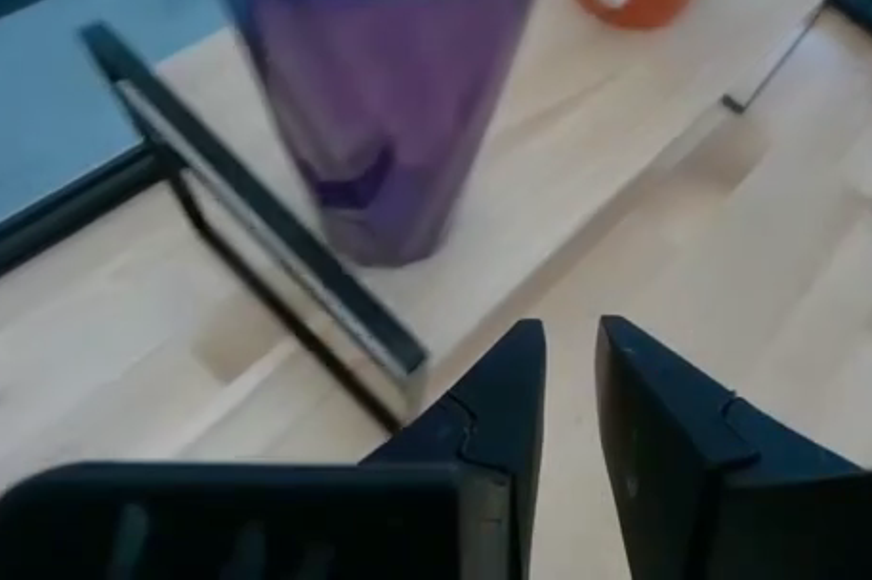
the tumbler at pixel (384, 65) axial distance ahead of gripper: 0.057 m.
the tumbler at pixel (384, 65) left-right offset from the gripper axis: 0.042 m left.
wrist cam up-down from the gripper axis to the tumbler at pixel (384, 65): 0.045 m up.
